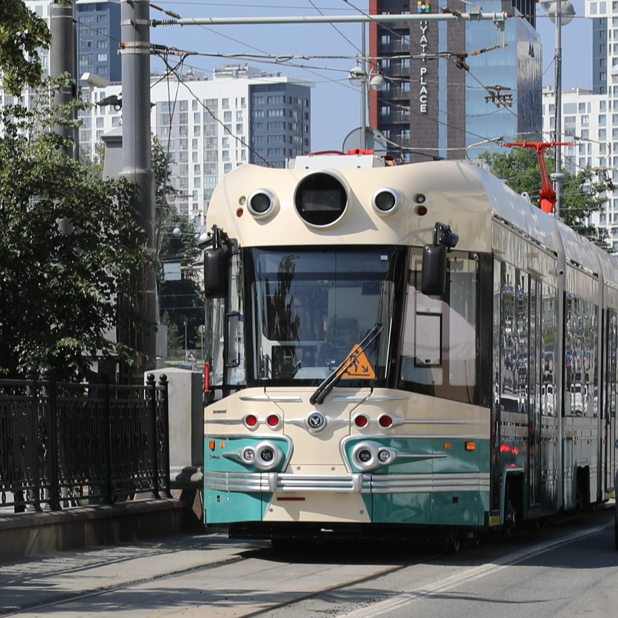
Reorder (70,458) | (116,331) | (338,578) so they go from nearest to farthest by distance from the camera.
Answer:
(338,578), (70,458), (116,331)

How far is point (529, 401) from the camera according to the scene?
60.4ft

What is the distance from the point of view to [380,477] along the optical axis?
15667 millimetres

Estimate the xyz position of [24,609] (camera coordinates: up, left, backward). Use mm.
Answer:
(-2073, 1960, -12585)

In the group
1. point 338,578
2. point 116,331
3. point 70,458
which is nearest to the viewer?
point 338,578

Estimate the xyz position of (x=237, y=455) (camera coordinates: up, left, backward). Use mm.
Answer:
(-1282, 626, -15999)

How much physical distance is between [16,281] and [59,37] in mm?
3415

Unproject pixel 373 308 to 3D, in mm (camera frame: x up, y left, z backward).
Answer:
(7, -560, -15831)

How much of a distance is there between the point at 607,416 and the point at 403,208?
9043 mm

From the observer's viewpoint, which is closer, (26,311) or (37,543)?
(37,543)

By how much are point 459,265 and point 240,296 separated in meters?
1.97

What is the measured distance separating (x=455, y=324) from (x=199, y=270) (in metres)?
3.28

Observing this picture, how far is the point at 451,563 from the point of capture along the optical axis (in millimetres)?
16267

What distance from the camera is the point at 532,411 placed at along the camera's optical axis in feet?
61.1

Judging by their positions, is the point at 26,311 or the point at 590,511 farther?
the point at 590,511

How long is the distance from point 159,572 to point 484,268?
13.1ft

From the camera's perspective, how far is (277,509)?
15.9 meters

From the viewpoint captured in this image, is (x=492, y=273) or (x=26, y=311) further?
(x=26, y=311)

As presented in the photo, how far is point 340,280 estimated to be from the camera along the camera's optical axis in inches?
628

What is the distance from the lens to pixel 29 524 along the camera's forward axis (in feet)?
54.4

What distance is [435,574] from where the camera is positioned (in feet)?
49.8

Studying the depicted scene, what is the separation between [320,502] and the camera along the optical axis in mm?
15746

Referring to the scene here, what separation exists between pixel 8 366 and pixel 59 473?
12.0 ft
